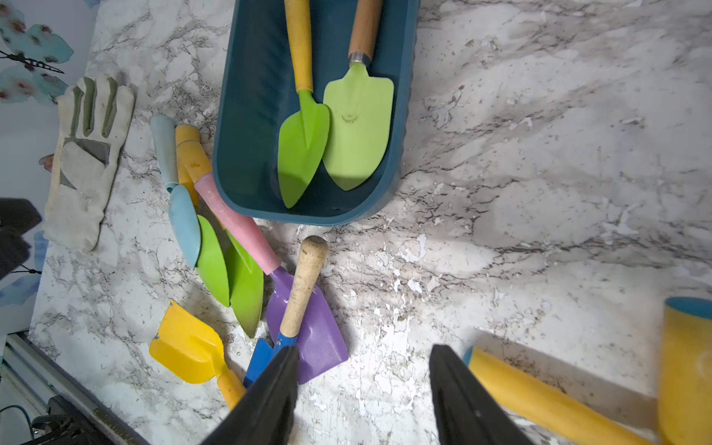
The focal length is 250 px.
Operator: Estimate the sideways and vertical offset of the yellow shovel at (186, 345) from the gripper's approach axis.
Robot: It's 197 mm to the left and 157 mm down in the gripper's frame.
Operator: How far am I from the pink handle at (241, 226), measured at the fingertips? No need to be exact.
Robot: Around 167 mm, I'd say.
